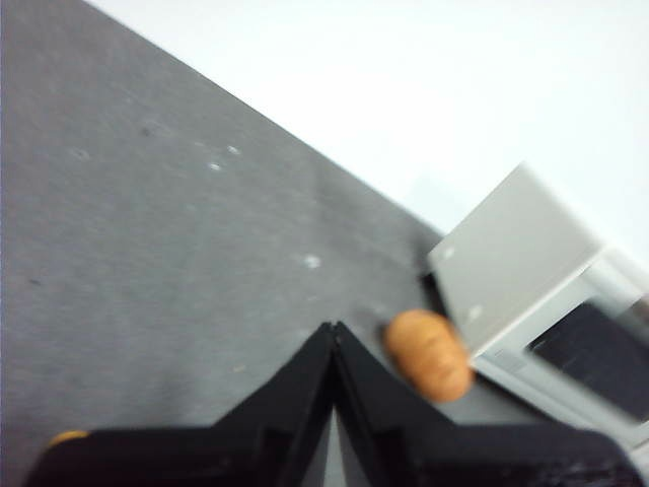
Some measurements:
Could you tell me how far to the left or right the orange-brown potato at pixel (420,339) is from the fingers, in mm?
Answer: 79 mm right to line up with the orange-brown potato at pixel (420,339).
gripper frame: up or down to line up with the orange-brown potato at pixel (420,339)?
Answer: In the gripper's frame, pointing straight at the orange-brown potato at pixel (420,339) requires the gripper to move down.
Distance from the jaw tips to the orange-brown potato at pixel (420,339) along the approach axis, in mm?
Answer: Around 258 mm to go.
